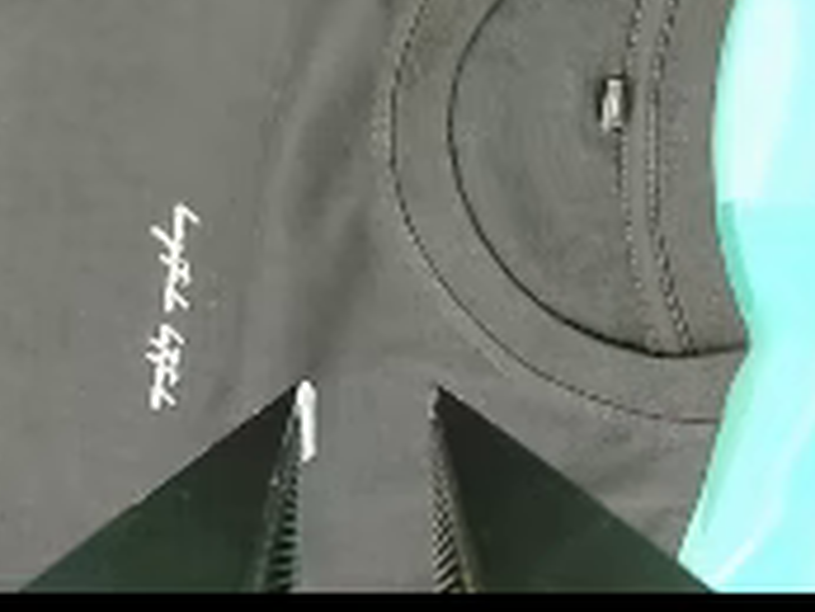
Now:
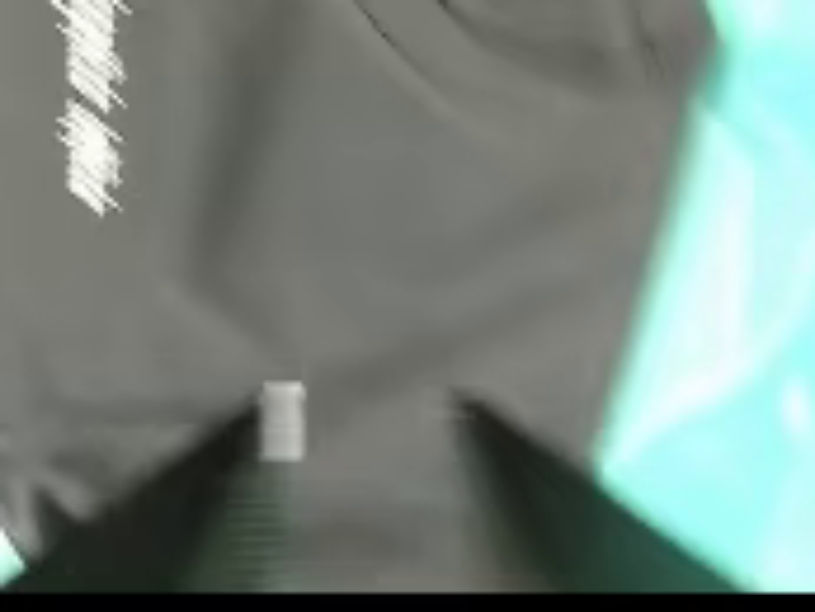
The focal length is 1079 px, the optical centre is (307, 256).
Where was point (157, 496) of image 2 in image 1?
on the gripper
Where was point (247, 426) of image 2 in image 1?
on the gripper
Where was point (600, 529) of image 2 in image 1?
on the gripper
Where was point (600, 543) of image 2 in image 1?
on the gripper
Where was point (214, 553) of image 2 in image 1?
on the gripper
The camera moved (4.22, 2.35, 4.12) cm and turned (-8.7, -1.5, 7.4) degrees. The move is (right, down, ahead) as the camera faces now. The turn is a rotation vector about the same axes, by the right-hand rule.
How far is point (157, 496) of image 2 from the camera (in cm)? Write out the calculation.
Same point in image 1: it moves with the camera, so can't triangulate
Depth by eye ≈ 12.5 cm
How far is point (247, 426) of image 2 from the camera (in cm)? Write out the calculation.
Same point in image 1: it moves with the camera, so can't triangulate
Depth by eye ≈ 14.8 cm
